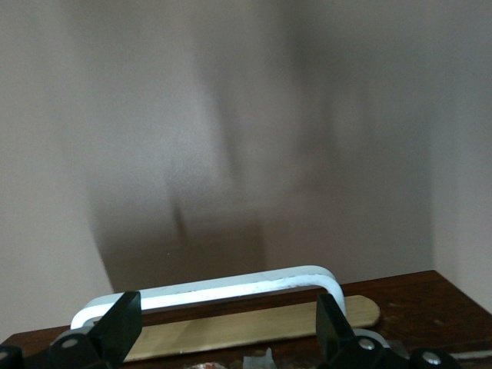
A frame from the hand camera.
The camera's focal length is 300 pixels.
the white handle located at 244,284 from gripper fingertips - 0.6 inches
